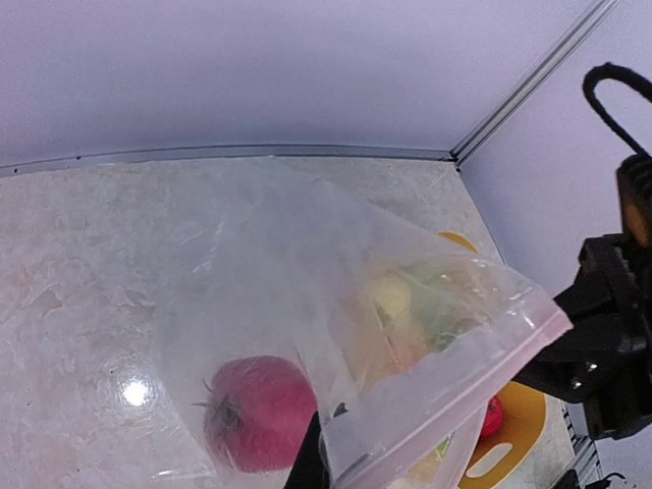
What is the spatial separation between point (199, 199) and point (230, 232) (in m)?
0.07

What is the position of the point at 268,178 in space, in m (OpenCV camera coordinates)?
(-0.089, -0.101, 0.537)

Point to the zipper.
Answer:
(465, 398)

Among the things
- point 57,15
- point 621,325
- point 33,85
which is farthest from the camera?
point 33,85

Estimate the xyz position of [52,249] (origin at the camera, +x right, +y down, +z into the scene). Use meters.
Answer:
(-0.336, 0.005, 0.352)

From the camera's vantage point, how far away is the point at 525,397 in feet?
1.38

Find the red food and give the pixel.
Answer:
(260, 413)

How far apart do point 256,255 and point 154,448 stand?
10.70 inches

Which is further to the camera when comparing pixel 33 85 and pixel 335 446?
pixel 33 85

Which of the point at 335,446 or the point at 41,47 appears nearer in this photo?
the point at 335,446

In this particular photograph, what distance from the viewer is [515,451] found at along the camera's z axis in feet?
1.19

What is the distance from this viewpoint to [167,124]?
469 millimetres

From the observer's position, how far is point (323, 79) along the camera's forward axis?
49.8 centimetres

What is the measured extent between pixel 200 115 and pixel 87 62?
0.19 meters

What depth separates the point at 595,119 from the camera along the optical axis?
1.719 ft

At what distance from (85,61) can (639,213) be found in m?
0.50

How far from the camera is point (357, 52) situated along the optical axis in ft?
1.53

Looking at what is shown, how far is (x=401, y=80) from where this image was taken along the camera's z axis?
21.59 inches

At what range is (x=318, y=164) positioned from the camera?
59.4cm
